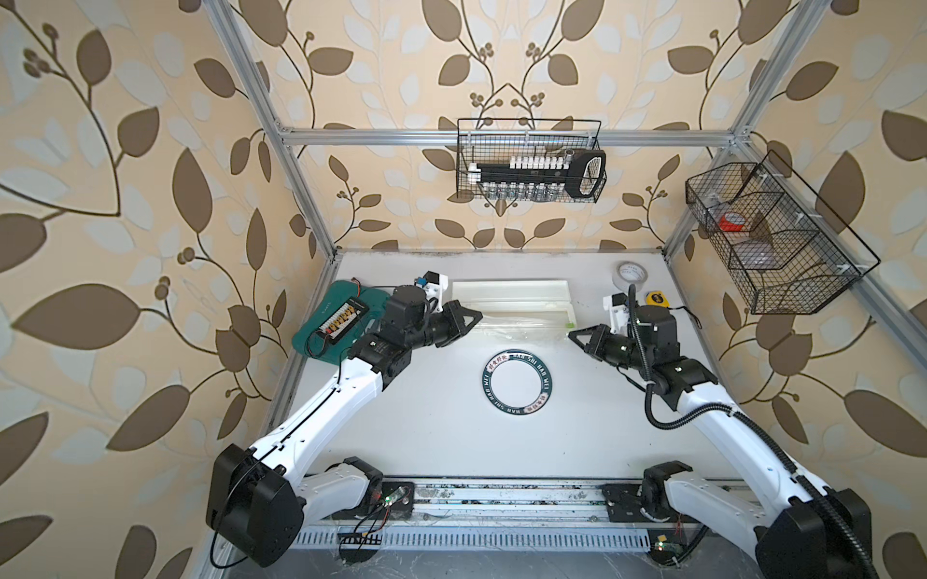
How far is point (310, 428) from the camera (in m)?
0.452
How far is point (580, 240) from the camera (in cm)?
123.8
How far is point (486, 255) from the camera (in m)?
1.239
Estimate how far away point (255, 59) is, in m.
0.818
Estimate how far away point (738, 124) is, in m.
0.899
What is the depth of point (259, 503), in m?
0.390
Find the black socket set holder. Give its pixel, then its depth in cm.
(579, 174), 85.8 cm
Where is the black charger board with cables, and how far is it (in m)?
(336, 326), 0.962 m
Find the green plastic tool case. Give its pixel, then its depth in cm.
(308, 341), 93.7 cm
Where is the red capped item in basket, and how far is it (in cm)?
(729, 221), 82.1 cm
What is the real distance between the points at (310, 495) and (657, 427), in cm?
51.3
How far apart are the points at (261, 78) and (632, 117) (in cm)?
91.1
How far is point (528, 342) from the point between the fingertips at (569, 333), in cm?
9.3
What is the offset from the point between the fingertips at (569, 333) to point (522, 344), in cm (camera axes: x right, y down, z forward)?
-10.4, 2.6, 1.5
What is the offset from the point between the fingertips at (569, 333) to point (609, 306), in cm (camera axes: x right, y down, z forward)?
7.0, -6.5, -5.4
